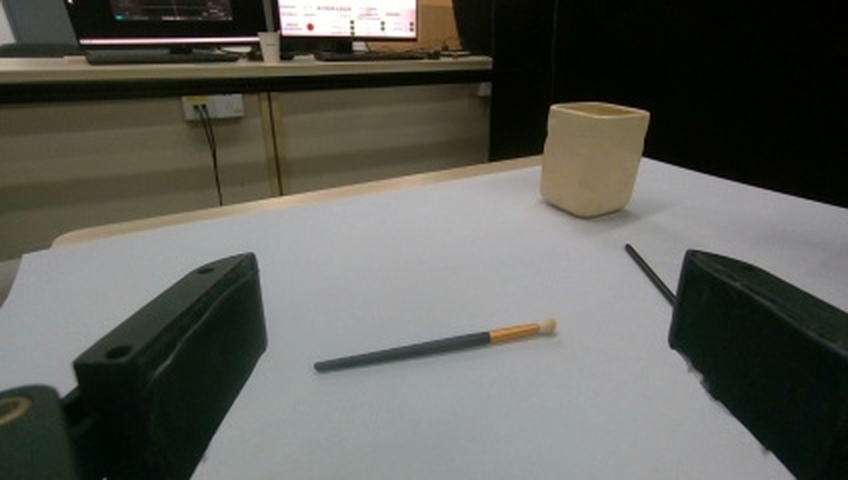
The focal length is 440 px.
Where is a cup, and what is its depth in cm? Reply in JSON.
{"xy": [597, 131], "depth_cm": 42.7}
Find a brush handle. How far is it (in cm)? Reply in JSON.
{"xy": [469, 341], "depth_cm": 27.5}
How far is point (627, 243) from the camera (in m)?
0.421
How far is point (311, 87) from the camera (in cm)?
114.6
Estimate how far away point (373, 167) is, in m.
1.761
